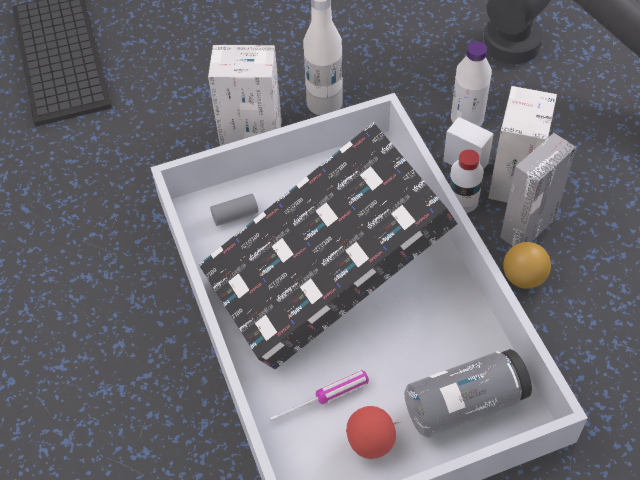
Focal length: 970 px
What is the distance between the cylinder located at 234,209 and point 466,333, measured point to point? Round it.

39 cm

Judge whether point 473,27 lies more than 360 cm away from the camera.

no

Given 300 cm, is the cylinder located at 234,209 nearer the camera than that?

yes

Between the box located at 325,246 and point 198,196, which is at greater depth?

point 198,196

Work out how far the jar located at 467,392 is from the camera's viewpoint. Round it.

123 cm

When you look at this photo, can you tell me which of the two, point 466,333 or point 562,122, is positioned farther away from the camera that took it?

point 562,122

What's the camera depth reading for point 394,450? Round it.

126 cm

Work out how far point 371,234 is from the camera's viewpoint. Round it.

129 cm

